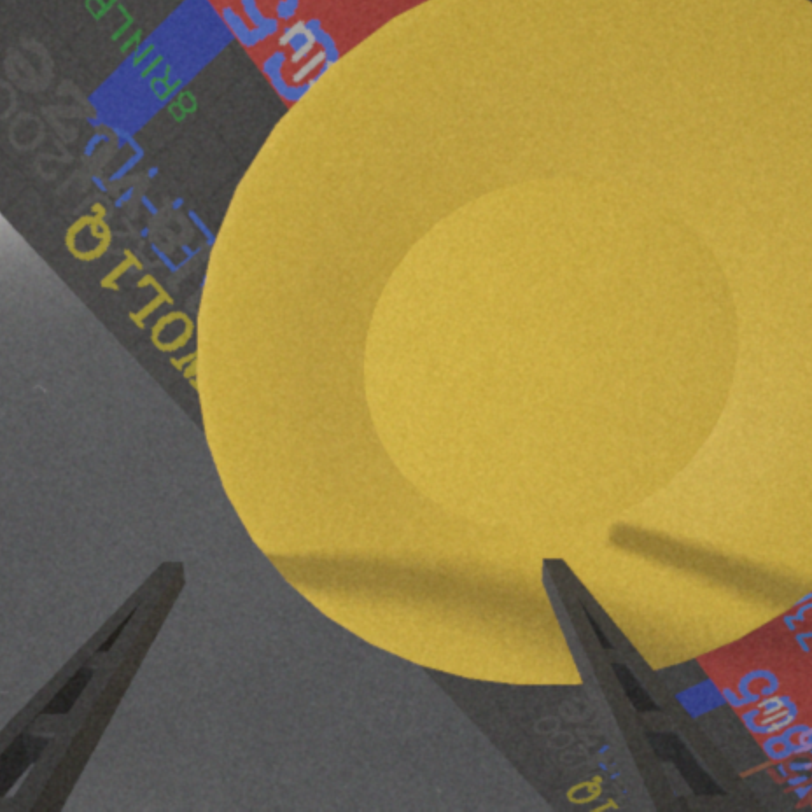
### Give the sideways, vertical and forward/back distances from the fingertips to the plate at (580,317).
right by 48 millimeters / up by 50 millimeters / forward by 22 millimeters

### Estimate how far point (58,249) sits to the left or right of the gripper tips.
left by 70 millimeters

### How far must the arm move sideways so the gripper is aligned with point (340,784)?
left by 10 millimeters

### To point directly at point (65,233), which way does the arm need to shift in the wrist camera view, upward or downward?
up

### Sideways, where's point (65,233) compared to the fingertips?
left by 67 millimeters

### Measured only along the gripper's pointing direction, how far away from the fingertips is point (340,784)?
34 millimeters

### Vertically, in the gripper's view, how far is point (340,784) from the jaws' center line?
down by 104 millimeters

